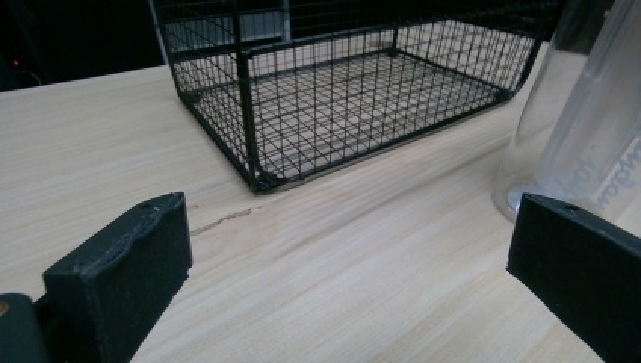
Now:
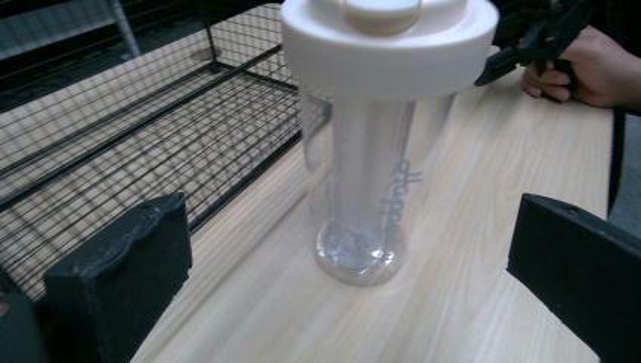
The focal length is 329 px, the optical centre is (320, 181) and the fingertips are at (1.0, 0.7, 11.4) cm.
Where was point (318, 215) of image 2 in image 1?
[505, 171]
